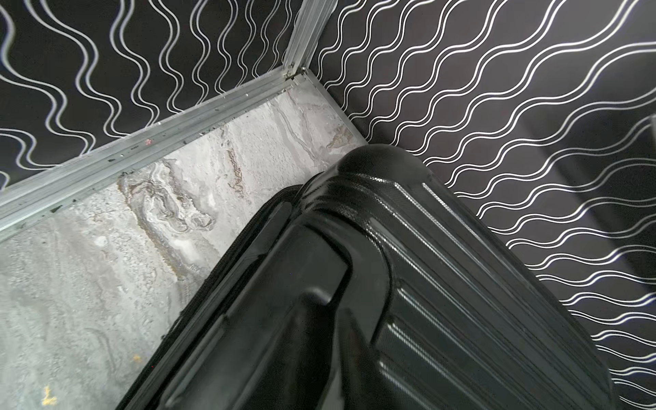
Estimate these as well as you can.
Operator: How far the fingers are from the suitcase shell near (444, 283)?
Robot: roughly 0.099 m
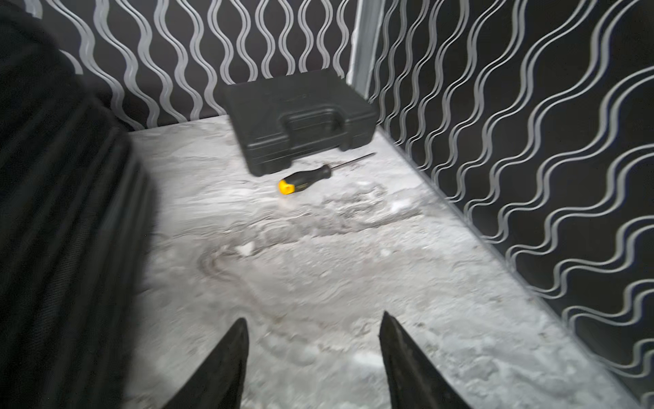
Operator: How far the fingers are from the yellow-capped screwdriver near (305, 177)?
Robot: roughly 0.265 m
